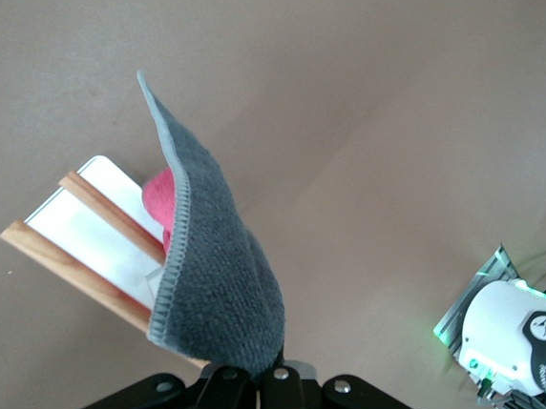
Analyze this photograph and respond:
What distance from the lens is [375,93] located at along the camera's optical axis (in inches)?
18.94

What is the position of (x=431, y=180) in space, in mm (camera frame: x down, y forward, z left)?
(-35, 537, -235)

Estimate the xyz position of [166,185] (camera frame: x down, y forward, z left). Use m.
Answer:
(-0.013, 0.253, 0.072)

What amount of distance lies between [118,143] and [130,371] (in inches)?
9.51

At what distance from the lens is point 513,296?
1.841ft

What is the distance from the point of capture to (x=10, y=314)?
13.87 inches

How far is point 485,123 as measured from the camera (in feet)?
1.860

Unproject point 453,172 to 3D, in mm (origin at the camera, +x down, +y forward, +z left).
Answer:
(-50, 552, -276)

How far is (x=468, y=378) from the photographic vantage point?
62.5cm

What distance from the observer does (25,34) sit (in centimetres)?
33.3

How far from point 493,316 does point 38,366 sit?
601 millimetres

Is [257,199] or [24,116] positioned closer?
[24,116]

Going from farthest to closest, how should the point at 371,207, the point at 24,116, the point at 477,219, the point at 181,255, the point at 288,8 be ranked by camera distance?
the point at 477,219, the point at 371,207, the point at 288,8, the point at 24,116, the point at 181,255

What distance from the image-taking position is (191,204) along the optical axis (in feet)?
0.459

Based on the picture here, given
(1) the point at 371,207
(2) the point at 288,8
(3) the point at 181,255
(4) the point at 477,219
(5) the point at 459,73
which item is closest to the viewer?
(3) the point at 181,255

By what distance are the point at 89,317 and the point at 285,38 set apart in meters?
0.369

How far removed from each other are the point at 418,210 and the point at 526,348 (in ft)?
0.808

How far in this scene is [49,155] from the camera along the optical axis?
35.0 centimetres

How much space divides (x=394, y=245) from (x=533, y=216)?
1.045ft

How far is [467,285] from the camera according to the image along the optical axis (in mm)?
594

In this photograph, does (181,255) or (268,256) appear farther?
(268,256)

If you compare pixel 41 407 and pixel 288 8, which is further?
pixel 288 8

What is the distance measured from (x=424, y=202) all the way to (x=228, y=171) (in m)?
0.299
